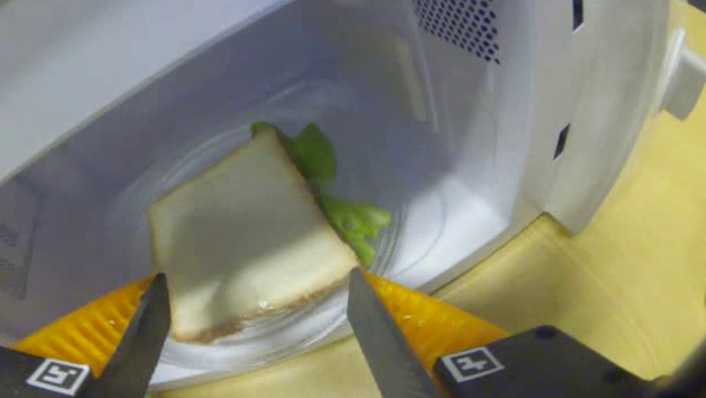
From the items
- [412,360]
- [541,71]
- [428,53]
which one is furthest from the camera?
[428,53]

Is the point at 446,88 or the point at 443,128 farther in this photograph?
the point at 443,128

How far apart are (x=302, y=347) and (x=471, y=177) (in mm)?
137

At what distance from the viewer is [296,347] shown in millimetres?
175

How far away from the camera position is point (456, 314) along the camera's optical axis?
0.115 meters

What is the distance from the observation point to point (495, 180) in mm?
179

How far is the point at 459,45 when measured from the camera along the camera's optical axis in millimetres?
130

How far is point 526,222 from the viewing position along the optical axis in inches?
8.44

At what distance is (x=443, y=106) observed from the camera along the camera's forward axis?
177 millimetres

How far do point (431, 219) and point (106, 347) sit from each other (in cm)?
17.1

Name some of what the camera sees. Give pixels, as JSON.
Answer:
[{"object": "glass turntable", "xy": [248, 345]}, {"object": "sandwich", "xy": [248, 240]}]

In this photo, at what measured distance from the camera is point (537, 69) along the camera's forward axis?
0.349 feet

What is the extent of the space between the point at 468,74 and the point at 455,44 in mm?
16

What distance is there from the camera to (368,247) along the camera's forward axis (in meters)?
0.196

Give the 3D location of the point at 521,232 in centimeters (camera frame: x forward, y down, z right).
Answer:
(22.6, 3.0, 11.6)

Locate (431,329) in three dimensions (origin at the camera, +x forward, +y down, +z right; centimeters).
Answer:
(10.5, 4.7, 2.7)

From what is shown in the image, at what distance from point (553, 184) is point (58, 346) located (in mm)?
230

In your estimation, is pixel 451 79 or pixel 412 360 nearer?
pixel 412 360
